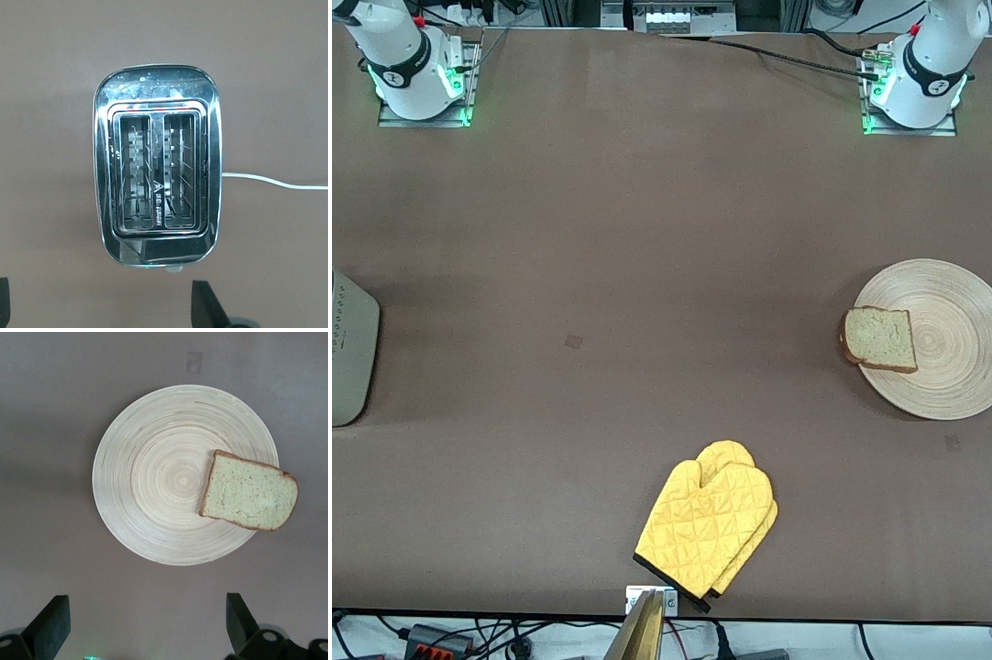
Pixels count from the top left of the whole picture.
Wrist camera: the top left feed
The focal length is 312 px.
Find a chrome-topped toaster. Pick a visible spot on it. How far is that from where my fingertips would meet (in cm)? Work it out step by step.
Where the fingertips would meet: pixel (103, 287), depth ≈ 16.4 cm
Chrome-topped toaster: pixel (156, 173), depth ≈ 37.8 cm
Ahead = object depth − fingertip depth = 37.8 − 16.4 = 21.4 cm
Right of the fingertips ≈ 5.0 cm
Down from the fingertips ≈ -6.1 cm
Total distance = √(ahead² + right² + down²) = √(21.4² + 5.0² + (-6.1)²) = 22.8 cm
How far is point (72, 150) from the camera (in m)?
0.556
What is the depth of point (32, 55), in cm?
53.1
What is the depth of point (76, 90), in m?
0.539
